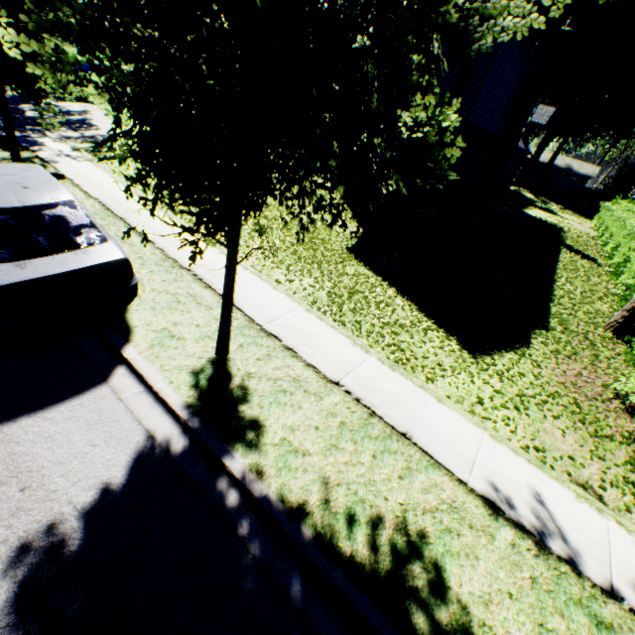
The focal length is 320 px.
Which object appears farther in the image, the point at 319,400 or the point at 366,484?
the point at 319,400

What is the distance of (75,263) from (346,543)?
184 inches

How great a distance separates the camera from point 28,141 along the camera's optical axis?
10.3 metres

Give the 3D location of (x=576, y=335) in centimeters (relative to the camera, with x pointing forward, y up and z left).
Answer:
(818, -47, -668)

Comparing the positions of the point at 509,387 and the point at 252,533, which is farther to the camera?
the point at 509,387

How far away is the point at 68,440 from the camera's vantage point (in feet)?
11.6

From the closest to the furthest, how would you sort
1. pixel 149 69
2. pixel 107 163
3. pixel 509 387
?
pixel 149 69
pixel 509 387
pixel 107 163

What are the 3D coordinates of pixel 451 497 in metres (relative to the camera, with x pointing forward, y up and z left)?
(4.07, -2.31, -1.72)

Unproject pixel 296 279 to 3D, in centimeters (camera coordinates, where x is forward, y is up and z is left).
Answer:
(780, 94, 52)

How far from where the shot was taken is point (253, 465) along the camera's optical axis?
3729 millimetres

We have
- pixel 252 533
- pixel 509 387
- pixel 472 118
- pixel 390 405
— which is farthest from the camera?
pixel 472 118

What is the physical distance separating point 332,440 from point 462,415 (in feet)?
8.10

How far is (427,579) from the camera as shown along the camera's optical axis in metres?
3.25

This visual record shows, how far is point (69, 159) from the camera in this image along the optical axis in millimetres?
10031

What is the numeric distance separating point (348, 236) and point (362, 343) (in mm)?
5356

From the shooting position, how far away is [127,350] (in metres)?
4.59

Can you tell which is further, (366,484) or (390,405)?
(390,405)

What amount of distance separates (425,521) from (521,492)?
1709mm

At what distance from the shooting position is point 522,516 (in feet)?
13.5

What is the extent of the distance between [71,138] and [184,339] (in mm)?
12211

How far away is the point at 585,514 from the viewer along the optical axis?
4398 mm

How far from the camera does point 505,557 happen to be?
11.9ft

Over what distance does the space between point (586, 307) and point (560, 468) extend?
6795 mm
